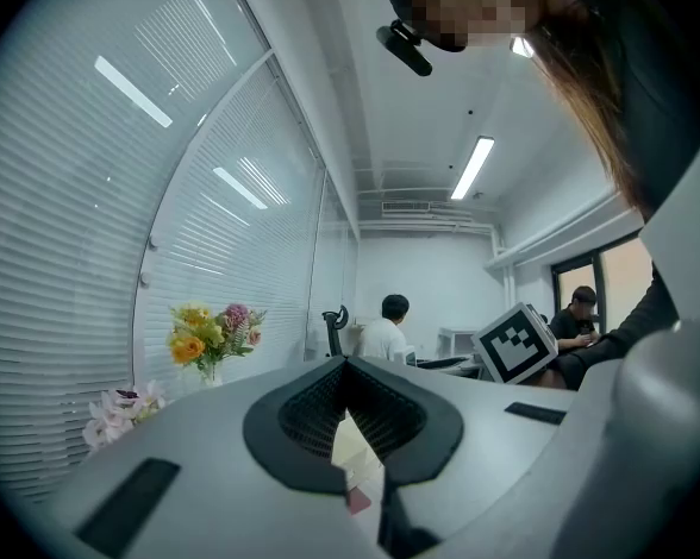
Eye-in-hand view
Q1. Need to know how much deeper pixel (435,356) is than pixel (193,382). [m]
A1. Approx. 2.962m.

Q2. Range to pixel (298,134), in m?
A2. Approx. 1.012m.

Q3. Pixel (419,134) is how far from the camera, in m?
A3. Approx. 1.960m.

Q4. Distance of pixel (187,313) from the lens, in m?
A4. Approx. 0.307m.

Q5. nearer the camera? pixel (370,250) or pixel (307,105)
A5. Pixel (307,105).

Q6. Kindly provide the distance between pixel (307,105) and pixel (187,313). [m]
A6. Approx. 1.479m.

